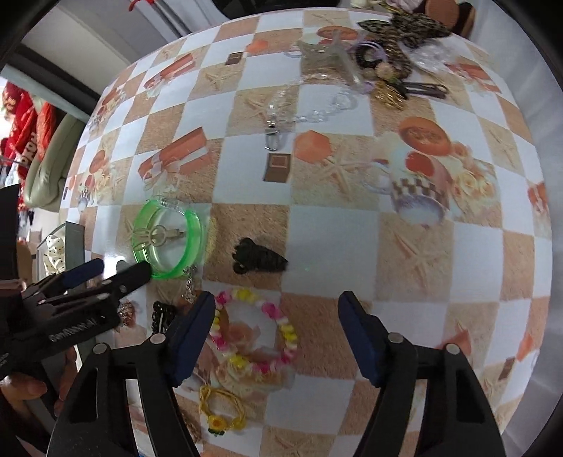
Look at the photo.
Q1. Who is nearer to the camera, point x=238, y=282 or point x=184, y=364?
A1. point x=184, y=364

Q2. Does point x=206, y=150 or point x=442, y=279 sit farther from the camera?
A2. point x=206, y=150

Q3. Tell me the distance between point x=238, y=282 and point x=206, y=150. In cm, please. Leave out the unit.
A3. 12.4

